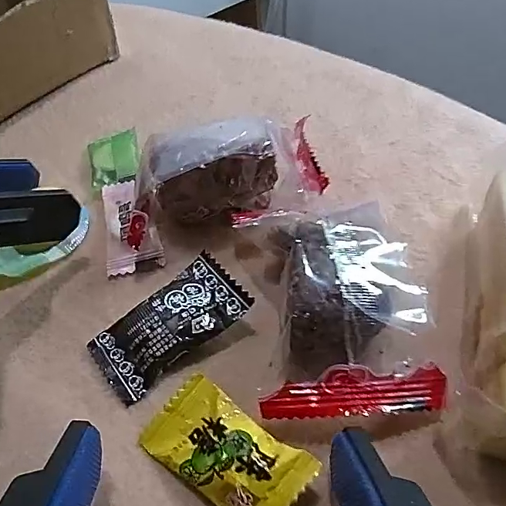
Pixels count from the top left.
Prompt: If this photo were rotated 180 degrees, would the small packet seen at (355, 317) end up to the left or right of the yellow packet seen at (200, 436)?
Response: left

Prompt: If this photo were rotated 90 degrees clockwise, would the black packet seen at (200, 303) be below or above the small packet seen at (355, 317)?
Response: above

